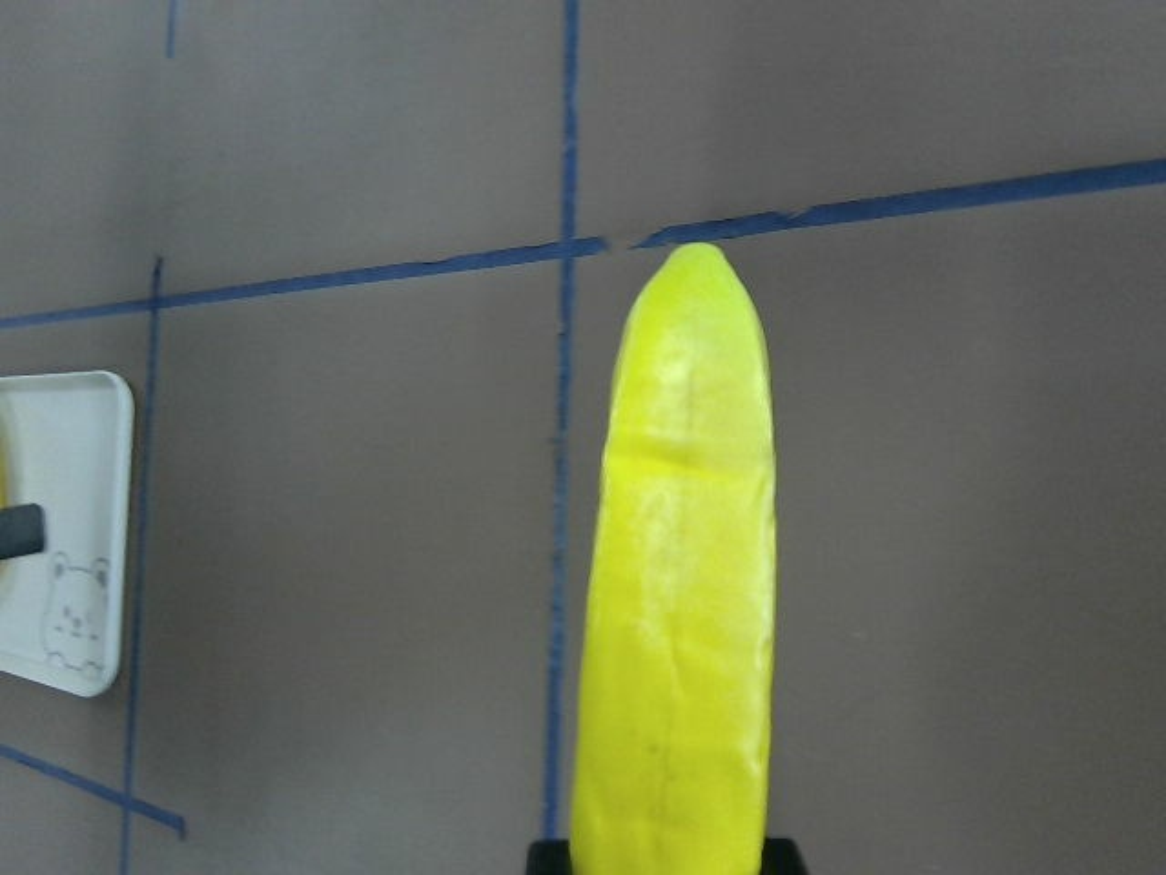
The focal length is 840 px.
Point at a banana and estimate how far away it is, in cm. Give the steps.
Pixel: (682, 597)
Opposite edges: (592, 556), (774, 568)
Size in pixels = √((774 − 592)² + (568 − 556)²) = 182 px
Real size ≈ 3.0 cm
Distance = focal length × real size ÷ size in pixels = 840 × 3.0 ÷ 182 = 13.8 cm
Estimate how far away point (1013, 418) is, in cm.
35.9
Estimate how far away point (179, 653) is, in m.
0.644
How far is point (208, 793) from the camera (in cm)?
61.7
